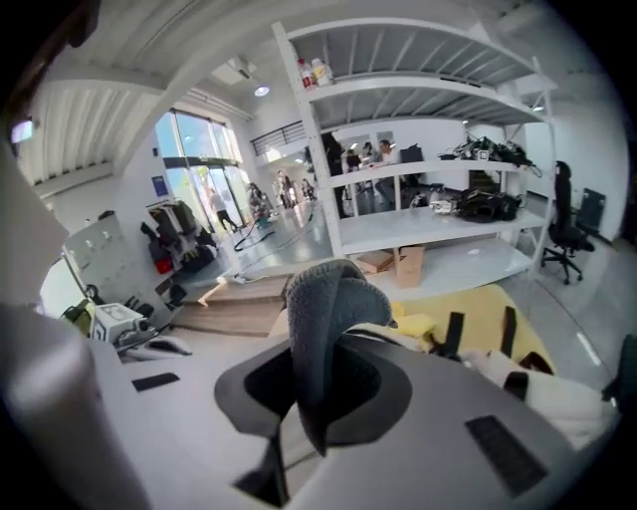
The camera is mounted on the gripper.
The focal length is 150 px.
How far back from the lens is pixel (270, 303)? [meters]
1.47 m

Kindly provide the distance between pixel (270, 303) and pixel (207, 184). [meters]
4.55 m

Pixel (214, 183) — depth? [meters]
3.98 m

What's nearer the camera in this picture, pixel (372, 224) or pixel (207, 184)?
pixel (372, 224)

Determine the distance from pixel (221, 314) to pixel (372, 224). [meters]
1.78 m

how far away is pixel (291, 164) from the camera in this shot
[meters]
5.26 m

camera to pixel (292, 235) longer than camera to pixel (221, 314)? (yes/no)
yes

